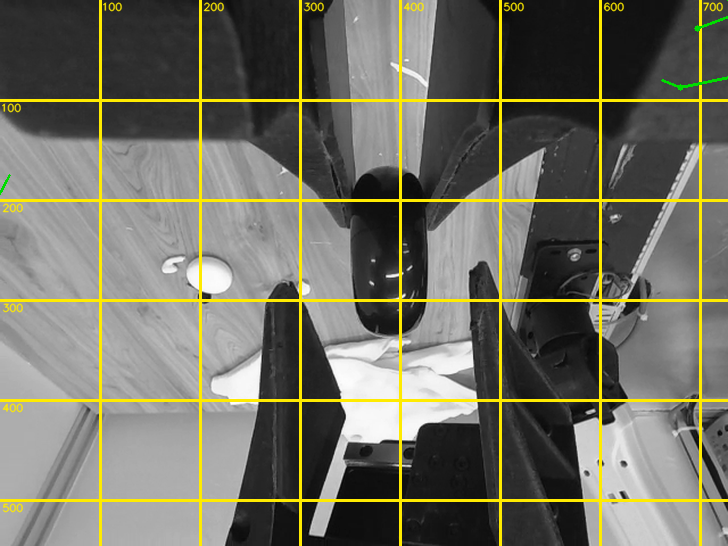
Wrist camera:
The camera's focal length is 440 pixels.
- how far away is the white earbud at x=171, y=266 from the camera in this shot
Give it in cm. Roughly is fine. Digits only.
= 49
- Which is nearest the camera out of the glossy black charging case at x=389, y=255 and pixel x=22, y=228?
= glossy black charging case at x=389, y=255
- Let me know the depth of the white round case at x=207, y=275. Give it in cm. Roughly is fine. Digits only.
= 48
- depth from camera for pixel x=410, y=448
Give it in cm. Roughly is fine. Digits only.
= 18
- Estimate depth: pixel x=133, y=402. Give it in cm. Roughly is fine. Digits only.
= 76
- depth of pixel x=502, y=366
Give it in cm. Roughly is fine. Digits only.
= 12
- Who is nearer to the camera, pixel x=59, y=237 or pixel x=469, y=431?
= pixel x=469, y=431
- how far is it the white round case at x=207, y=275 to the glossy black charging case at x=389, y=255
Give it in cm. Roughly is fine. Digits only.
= 41
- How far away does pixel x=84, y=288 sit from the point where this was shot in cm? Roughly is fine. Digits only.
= 53
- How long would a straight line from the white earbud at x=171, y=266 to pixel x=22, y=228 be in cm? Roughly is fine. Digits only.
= 16
